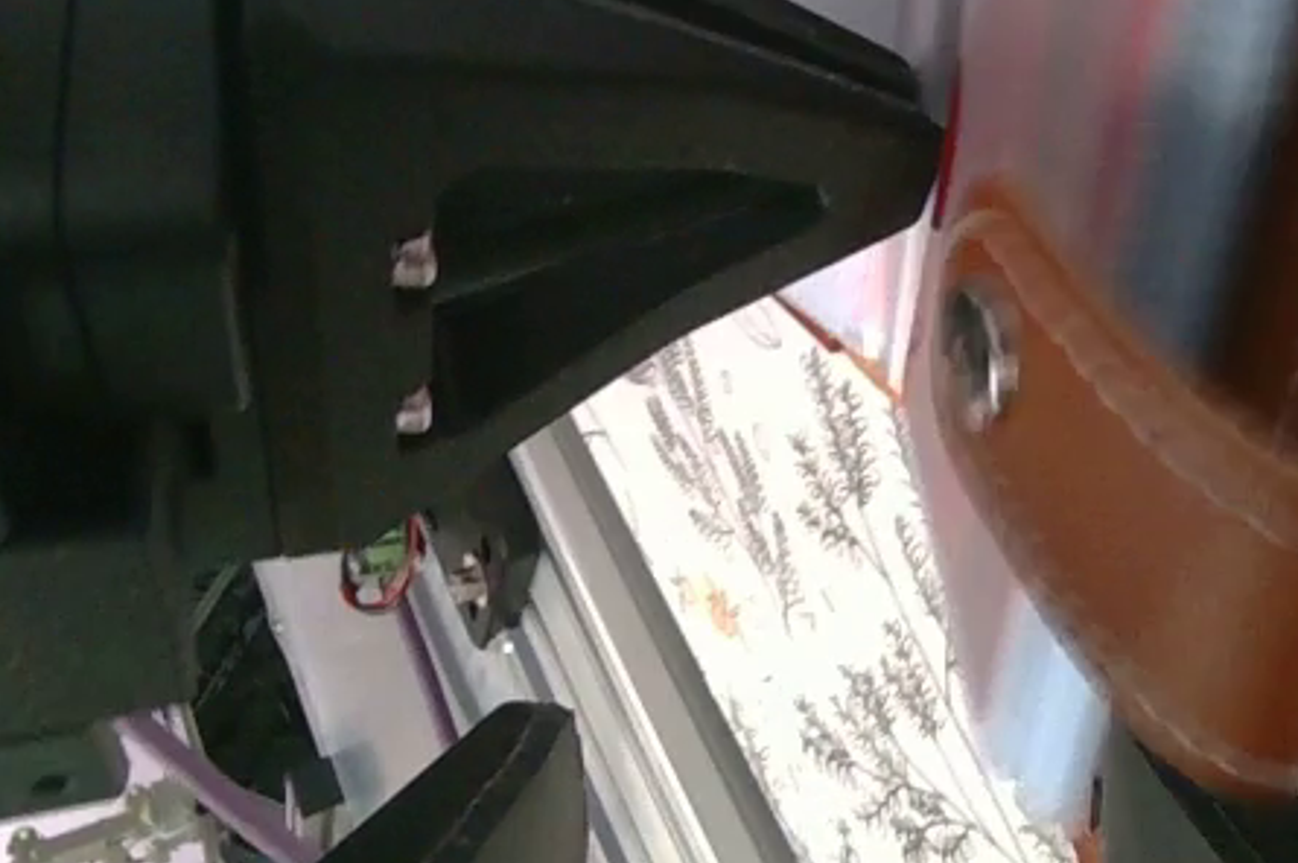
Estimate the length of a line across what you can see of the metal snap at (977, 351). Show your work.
Real span ≈ 1.2 cm
Endpoints: (960, 284), (994, 417)
Span in pixels = √((994 − 960)² + (417 − 284)²) = 137 px
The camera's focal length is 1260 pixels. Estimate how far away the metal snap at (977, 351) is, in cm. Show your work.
Depth = focal length × real span / span in pixels = 1260 × 1.2 / 137 = 11.0 cm
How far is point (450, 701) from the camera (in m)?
0.438
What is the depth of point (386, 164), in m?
0.099
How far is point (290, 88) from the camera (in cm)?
8.9
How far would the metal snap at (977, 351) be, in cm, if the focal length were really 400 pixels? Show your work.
Depth = focal length × real span / span in pixels = 400 × 1.2 / 137 = 3.5 cm
